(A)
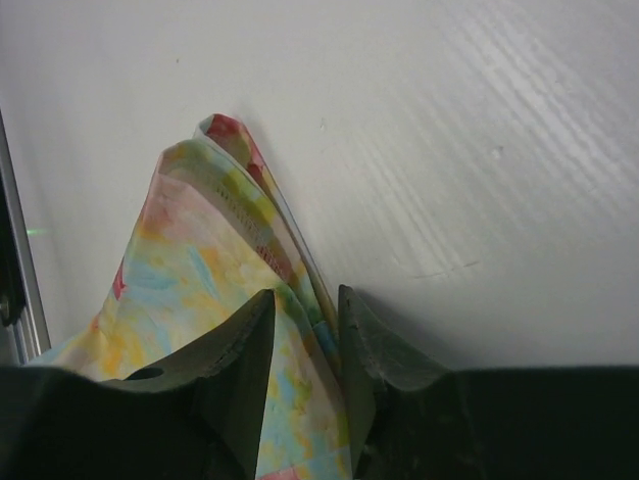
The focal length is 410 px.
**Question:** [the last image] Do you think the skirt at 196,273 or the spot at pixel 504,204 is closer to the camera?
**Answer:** the spot at pixel 504,204

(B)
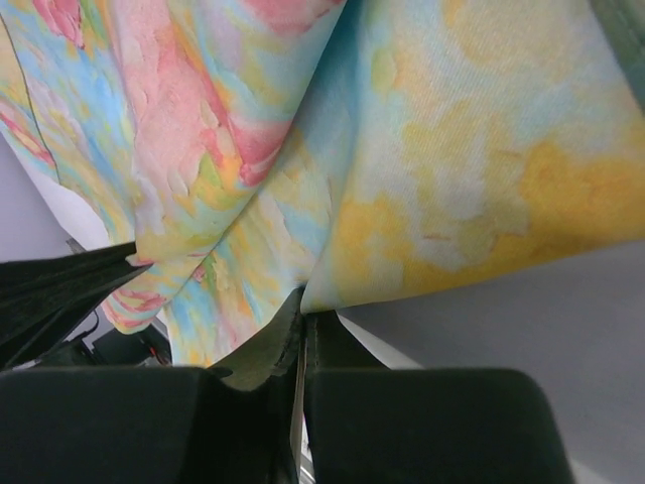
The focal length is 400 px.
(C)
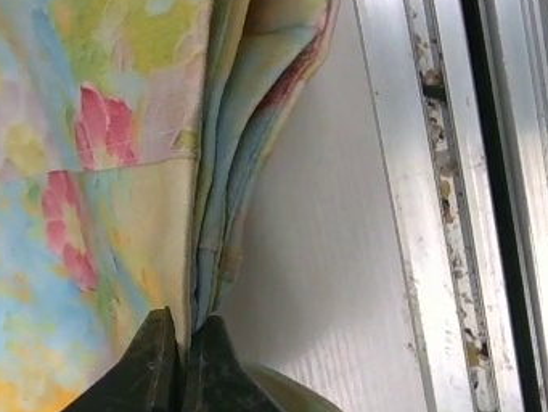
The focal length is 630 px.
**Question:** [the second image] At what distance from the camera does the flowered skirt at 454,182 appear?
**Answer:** It's 78 mm away.

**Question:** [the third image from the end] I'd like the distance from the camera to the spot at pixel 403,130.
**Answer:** Approximately 120 mm.

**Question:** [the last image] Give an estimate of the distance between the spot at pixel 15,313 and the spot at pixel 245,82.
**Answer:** Best guess: 150 mm.

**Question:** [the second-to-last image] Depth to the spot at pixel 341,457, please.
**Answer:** Somewhere near 29 mm.

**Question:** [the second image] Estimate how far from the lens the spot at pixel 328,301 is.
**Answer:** That's 119 mm.

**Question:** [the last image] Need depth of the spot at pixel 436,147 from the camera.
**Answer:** I'd say 239 mm.

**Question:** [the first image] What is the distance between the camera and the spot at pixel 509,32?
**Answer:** Close to 101 mm.

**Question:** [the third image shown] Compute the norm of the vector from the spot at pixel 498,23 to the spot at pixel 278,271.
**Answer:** Roughly 119 mm.

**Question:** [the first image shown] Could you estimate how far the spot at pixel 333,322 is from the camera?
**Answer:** About 142 mm.

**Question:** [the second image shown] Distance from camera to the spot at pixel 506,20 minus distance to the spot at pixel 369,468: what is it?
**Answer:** by 31 mm

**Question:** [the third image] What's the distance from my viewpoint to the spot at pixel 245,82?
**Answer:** Close to 170 mm.

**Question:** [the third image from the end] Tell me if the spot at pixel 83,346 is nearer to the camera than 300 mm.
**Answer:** yes

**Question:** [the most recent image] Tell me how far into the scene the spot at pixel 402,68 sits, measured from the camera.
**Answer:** The depth is 237 mm.

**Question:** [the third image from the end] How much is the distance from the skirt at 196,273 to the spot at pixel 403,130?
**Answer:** Looks like 107 mm.

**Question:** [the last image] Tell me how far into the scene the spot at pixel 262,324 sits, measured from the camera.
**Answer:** I'd say 256 mm.

